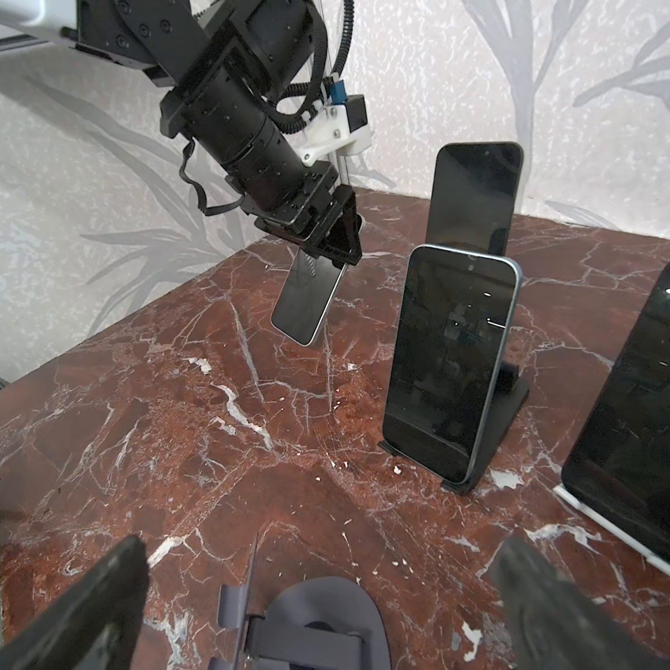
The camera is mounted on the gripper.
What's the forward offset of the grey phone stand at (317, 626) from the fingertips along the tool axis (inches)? Approximately 2.8 inches.
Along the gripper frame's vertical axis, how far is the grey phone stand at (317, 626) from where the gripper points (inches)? Offset is 6.6 inches down.
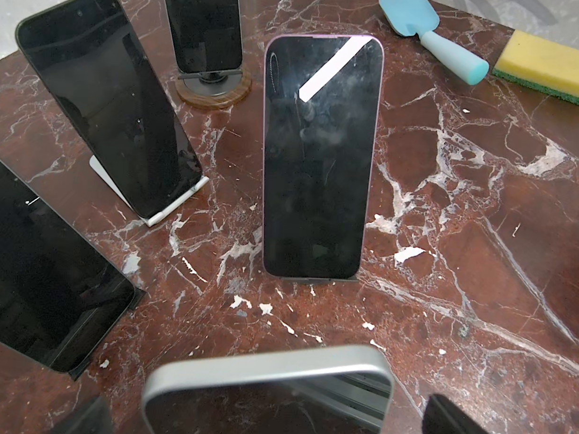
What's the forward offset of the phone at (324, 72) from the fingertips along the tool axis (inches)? Approximately 5.9 inches.
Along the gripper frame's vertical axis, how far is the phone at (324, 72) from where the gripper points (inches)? Offset is 3.3 inches up.
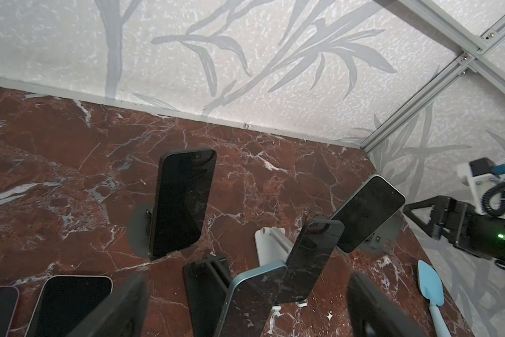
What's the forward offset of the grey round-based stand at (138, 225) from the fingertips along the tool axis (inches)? Approximately 8.7 inches.
